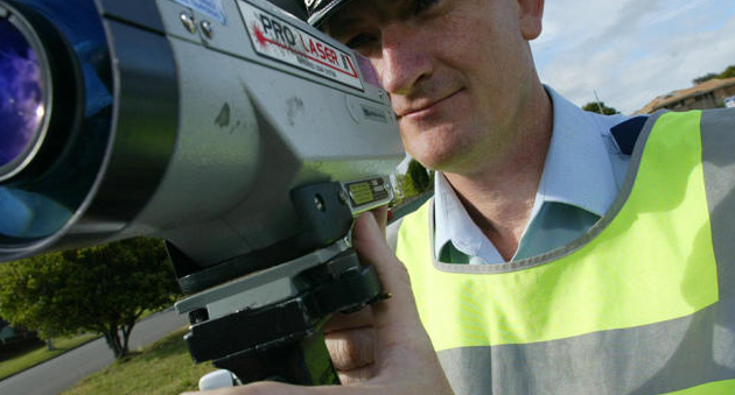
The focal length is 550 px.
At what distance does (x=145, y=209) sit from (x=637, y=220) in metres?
1.17

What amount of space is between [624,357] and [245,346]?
0.90 m

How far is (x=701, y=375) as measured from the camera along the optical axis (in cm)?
120

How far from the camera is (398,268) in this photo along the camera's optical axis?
1.02 metres

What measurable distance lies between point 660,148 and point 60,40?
4.62 feet

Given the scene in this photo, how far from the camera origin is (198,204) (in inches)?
32.5

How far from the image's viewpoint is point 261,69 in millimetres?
887

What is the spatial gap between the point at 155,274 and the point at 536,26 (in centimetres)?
1623

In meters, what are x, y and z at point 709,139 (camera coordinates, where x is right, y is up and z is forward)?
(0.89, 0.15, 1.38)

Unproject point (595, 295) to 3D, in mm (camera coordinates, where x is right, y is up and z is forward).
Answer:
(566, -243, 1335)

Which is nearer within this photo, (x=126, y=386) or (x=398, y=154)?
(x=398, y=154)

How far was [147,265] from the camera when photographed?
1620 centimetres

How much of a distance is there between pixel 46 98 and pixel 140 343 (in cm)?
2217

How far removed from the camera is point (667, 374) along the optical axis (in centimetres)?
123

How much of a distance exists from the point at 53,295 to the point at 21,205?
16.9 metres

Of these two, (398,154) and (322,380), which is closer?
(322,380)

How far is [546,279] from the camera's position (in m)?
1.41

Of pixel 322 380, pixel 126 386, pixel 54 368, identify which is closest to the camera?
pixel 322 380

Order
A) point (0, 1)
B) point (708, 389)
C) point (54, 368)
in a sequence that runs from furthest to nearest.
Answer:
1. point (54, 368)
2. point (708, 389)
3. point (0, 1)

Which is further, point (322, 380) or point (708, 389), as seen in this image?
point (708, 389)

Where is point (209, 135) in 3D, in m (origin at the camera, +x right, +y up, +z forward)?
(-0.22, 0.09, 0.76)

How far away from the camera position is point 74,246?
71 centimetres

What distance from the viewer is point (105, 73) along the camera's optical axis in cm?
69
